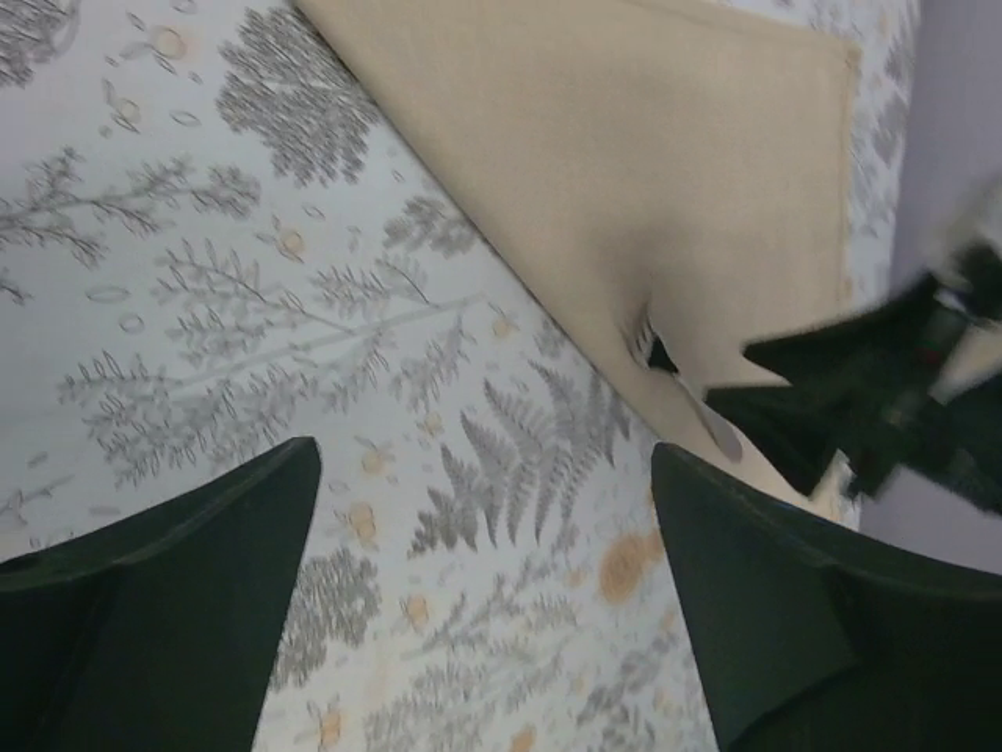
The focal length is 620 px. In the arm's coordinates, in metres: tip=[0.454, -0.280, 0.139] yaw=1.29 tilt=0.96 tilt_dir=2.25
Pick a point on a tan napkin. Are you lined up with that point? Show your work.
Tan napkin: pixel (645, 152)
Going straight down, the gripper lands at: (295, 394)
Error right in the image ~ 0.198 m
Error up in the image ~ 0.118 m
Image right, in the arm's axes = (cos(yaw), sin(yaw)) = (cos(1.29), sin(1.29)) = (0.277, 0.961)
Image up, in the arm's axes = (-sin(yaw), cos(yaw)) = (-0.961, 0.277)
Move = error right * image right + error up * image up = 0.198 * (0.277, 0.961) + 0.118 * (-0.961, 0.277) = (-0.059, 0.223) m
New position = tip + move = (0.454, -0.280) + (-0.059, 0.223) = (0.395, -0.057) m
Distance to move = sqrt((-0.059)**2 + 0.223**2) = 0.231 m
Lined up (within 0.02 m)? 0.231 >= 0.02, so no
